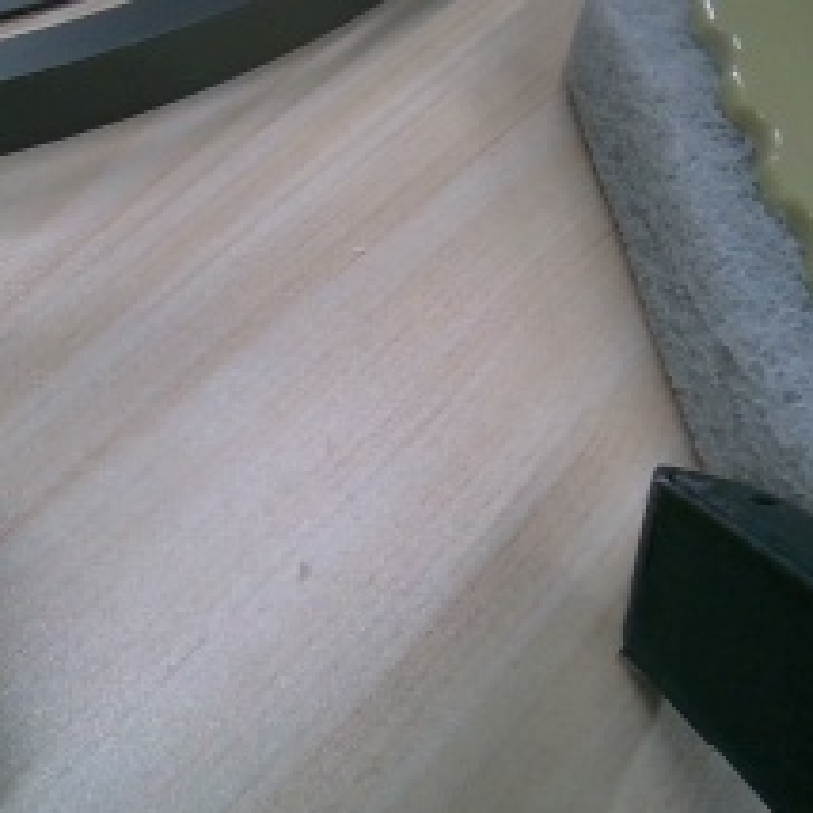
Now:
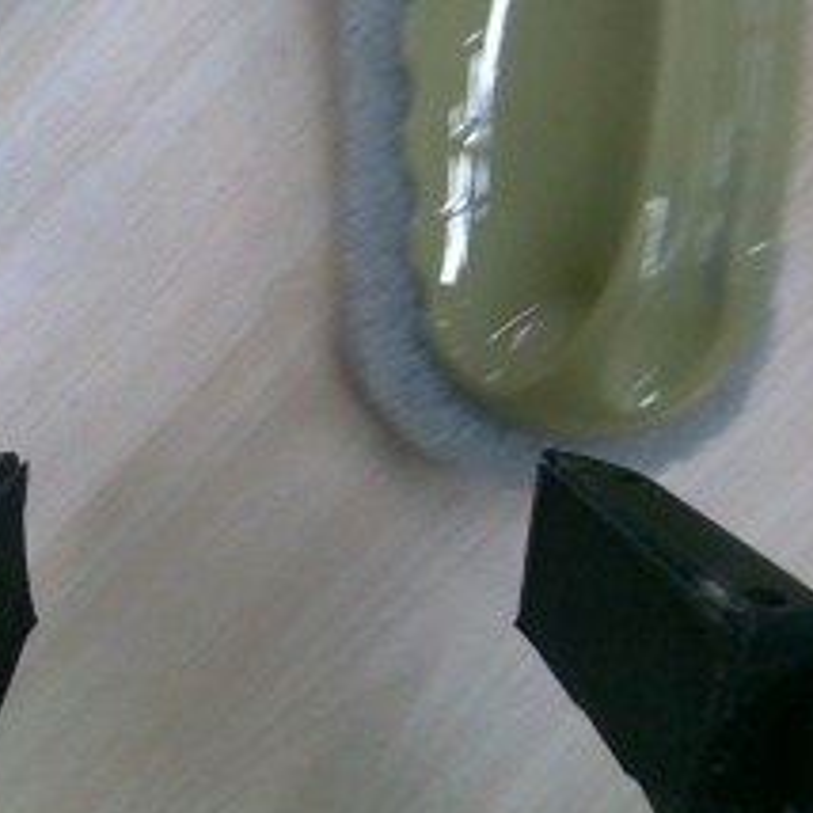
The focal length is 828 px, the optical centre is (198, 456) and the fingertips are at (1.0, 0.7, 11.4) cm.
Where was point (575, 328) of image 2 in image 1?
out of view
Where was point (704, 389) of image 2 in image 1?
out of view
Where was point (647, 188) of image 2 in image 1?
out of view
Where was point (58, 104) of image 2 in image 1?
[278, 231]
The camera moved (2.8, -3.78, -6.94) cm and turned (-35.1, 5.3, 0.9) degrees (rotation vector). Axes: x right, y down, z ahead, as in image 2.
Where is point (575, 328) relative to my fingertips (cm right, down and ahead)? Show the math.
In image 1: out of view, so can't triangulate
Depth ~ 13.6 cm
Right of the camera = (x - centre x) * depth / focal length = (575 - 198) * 13.6 / 828 = 6.2 cm
Down from the camera = (y - centre y) * depth / focal length = (328 - 456) * 13.6 / 828 = -2.1 cm
Offset = (right, down, depth) - fingertips = (6.2, -2.1, 13.6) - (1.0, 0.7, 11.4) = (5.2, -2.8, 2.2) cm
Would closing now pinch that exact spot? no
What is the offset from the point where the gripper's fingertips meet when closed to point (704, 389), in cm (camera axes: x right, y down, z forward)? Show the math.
In image 1: out of view, so can't triangulate
Depth ~ 13.9 cm
Right of the camera = (x - centre x) * depth / focal length = (704 - 198) * 13.9 / 828 = 8.5 cm
Down from the camera = (y - centre y) * depth / focal length = (389 - 456) * 13.9 / 828 = -1.1 cm
Offset = (right, down, depth) - fingertips = (8.5, -1.1, 13.9) - (1.0, 0.7, 11.4) = (7.5, -1.8, 2.5) cm
Would closing now pinch that exact spot? no
